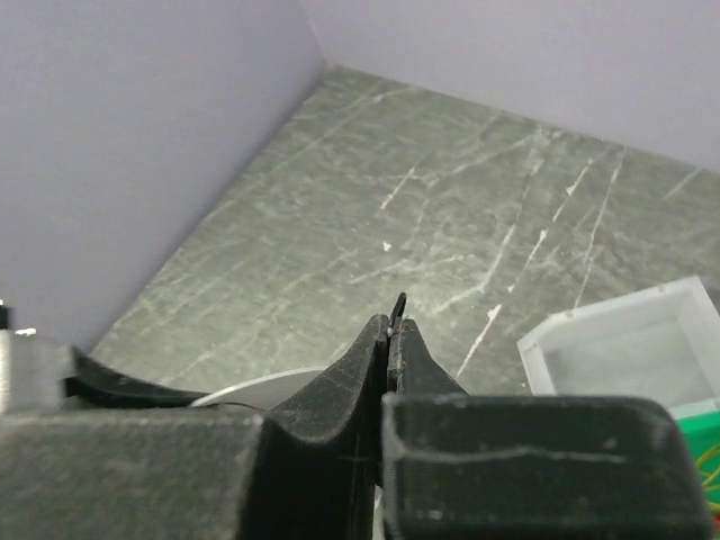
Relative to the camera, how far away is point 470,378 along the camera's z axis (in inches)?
21.36

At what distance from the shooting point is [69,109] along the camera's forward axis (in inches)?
25.47

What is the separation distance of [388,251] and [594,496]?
63.8cm

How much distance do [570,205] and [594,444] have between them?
62.4 cm

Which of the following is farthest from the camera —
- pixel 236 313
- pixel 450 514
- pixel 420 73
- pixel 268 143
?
pixel 268 143

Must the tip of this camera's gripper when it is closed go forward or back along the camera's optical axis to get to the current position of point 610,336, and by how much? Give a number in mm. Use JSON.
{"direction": "forward", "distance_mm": 353}

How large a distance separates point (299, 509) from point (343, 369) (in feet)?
0.181

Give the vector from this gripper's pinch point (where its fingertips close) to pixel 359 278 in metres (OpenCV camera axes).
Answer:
(-0.010, -0.007, 0.512)

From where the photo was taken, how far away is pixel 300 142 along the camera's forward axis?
833 millimetres

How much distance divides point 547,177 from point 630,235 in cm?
13.5

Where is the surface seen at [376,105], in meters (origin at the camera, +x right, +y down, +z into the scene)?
(0.029, -0.274, 0.810)

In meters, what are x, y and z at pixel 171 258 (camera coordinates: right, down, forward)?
(-0.298, -0.019, 0.814)

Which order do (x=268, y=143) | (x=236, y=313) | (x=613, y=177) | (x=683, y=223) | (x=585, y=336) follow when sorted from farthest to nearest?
(x=268, y=143) → (x=236, y=313) → (x=613, y=177) → (x=683, y=223) → (x=585, y=336)

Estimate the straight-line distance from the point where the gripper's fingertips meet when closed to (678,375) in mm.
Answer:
449

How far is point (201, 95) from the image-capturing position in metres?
0.769

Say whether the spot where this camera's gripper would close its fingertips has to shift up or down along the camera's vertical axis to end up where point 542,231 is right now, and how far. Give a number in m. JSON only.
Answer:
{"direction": "up", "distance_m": 0.067}

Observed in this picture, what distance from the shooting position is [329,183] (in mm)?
764

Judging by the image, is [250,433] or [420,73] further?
[420,73]

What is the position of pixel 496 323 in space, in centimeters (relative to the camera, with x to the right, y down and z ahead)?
(16.1, 6.3, 56.1)

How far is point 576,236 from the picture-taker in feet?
1.875

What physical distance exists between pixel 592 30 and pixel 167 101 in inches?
22.80

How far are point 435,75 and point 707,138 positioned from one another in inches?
15.60

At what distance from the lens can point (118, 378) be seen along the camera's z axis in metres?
0.308

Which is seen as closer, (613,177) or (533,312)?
(533,312)

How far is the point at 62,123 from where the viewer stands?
64.9 centimetres

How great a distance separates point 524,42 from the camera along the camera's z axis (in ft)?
1.933
